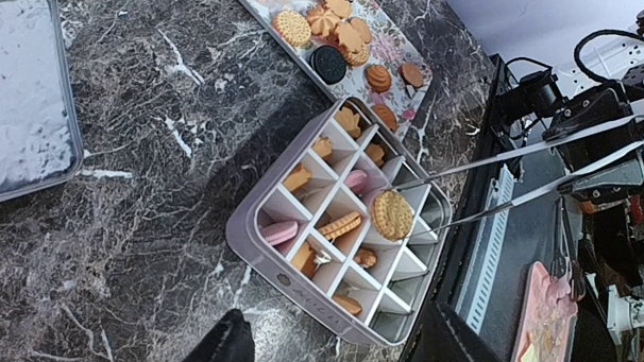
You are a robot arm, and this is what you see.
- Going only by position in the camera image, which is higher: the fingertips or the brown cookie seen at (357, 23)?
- The brown cookie seen at (357, 23).
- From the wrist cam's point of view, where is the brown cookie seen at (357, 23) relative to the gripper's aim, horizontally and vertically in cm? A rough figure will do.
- Right by 3 cm, then up by 2 cm.
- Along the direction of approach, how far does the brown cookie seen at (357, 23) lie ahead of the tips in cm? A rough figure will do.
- ~44 cm.
